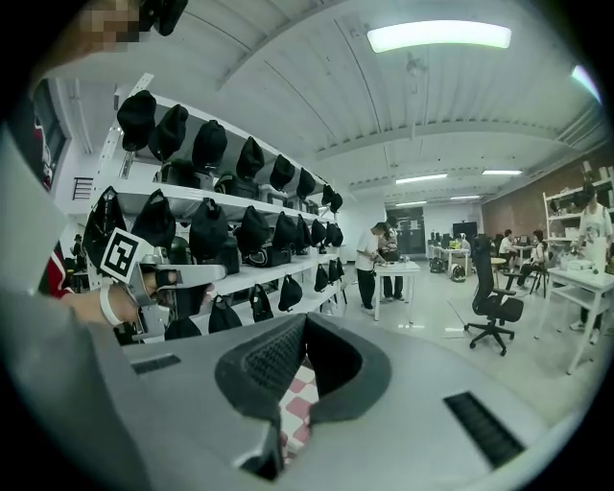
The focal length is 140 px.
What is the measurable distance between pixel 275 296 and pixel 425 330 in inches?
74.80

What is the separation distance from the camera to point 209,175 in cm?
68.1

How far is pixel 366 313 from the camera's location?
81.59 inches

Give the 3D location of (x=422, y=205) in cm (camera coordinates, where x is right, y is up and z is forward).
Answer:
(377.3, 121.9, 384.4)

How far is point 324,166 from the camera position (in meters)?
2.916

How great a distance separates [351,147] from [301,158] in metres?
0.977

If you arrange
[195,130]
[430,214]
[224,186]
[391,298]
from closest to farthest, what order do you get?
[195,130]
[224,186]
[391,298]
[430,214]

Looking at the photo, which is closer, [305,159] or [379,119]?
[379,119]

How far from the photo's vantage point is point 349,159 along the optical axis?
2.751 meters

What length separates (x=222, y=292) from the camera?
582mm

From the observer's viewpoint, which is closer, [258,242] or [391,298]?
[258,242]

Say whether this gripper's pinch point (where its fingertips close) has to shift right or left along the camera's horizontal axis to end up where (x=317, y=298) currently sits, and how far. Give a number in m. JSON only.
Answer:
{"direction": "right", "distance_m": 0.122}

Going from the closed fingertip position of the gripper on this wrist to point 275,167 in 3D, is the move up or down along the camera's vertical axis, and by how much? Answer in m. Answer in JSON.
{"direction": "up", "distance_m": 0.548}

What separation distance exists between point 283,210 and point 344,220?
450.7cm

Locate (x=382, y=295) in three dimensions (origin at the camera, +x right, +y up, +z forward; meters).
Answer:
(1.498, -1.031, 2.546)

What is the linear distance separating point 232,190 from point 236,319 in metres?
0.729

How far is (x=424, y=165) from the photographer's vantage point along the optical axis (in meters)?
2.625

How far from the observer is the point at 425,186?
3548 mm

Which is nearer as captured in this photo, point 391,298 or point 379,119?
point 379,119

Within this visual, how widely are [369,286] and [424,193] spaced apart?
392.9 centimetres

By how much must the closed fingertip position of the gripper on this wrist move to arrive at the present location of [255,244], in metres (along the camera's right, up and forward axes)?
(-0.245, 0.049, 0.597)

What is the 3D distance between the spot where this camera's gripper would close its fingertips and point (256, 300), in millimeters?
684

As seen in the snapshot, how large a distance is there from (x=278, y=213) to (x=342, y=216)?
4.592 m

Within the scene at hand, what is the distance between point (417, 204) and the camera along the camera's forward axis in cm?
393.8

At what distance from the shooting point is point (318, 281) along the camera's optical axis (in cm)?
127.5

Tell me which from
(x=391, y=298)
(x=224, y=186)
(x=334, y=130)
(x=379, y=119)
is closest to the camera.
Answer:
(x=224, y=186)

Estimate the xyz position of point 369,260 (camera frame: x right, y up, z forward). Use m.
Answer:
(1.001, -0.267, 2.139)
